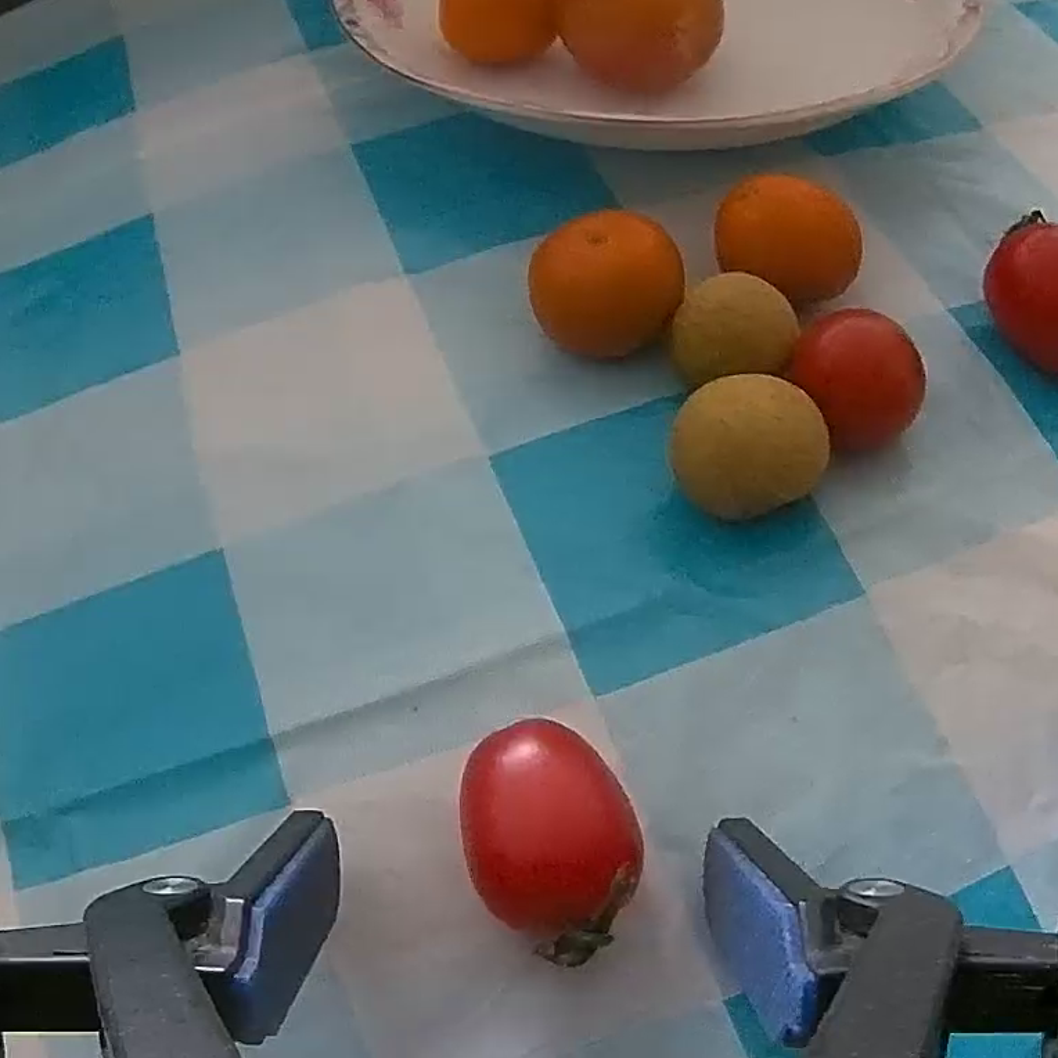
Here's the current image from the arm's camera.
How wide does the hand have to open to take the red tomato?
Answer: ~2.6 centimetres
